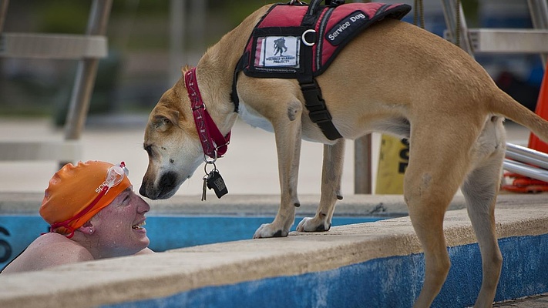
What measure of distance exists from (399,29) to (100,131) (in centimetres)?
3763

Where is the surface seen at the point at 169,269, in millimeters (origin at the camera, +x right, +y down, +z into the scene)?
(-295, 326, 4845)

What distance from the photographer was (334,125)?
721 cm

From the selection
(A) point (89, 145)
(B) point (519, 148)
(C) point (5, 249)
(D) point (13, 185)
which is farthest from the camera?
(A) point (89, 145)

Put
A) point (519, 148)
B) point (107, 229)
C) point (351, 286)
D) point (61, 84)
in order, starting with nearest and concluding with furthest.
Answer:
1. point (351, 286)
2. point (107, 229)
3. point (519, 148)
4. point (61, 84)

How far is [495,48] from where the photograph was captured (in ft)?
38.1

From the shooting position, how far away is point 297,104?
23.2 ft

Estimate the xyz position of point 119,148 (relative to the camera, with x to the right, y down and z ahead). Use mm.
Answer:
(-2791, -90, 30833)

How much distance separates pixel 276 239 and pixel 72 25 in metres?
70.5

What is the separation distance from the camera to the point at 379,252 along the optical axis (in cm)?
656

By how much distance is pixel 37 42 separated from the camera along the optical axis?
12.8m

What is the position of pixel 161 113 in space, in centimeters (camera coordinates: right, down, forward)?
(-51, -19, 783)

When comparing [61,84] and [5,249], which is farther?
[61,84]

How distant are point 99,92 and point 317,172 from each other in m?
33.4

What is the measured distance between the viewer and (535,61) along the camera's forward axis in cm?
4505

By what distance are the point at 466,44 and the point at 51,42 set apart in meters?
3.25

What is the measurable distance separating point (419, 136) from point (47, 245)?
67.8 inches

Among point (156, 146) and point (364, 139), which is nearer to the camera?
point (156, 146)

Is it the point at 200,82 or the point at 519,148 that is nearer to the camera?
the point at 200,82

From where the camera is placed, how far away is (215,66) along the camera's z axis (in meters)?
7.77

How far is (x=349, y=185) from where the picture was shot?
19.1 m

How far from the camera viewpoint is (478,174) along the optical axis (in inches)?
264

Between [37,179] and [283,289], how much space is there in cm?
1655
